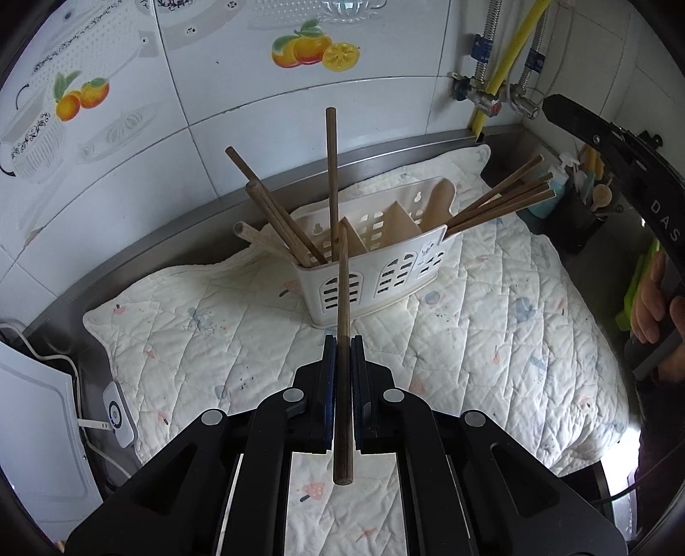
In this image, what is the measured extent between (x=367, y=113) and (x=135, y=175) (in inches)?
11.67

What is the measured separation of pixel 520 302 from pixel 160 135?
1.722ft

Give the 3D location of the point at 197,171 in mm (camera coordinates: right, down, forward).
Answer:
(-170, -121, 253)

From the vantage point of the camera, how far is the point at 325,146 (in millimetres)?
319

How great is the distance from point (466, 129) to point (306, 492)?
2.021 ft

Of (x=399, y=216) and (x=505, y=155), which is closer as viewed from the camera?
(x=399, y=216)

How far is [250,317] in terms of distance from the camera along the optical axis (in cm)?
33.8

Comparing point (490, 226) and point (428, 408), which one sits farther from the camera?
point (490, 226)

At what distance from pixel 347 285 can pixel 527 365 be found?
0.319m

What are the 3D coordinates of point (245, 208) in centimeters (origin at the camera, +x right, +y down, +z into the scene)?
(-12.6, -8.5, 30.8)

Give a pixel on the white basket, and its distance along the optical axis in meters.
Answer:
(385, 273), 0.264 meters

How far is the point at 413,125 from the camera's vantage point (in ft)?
1.151

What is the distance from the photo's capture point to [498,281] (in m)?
0.369

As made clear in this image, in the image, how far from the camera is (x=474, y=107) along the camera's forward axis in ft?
1.185

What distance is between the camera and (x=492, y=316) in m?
0.340

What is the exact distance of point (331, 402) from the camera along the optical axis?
0.079 metres

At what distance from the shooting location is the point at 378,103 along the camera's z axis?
0.962 ft

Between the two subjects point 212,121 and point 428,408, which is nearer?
point 428,408
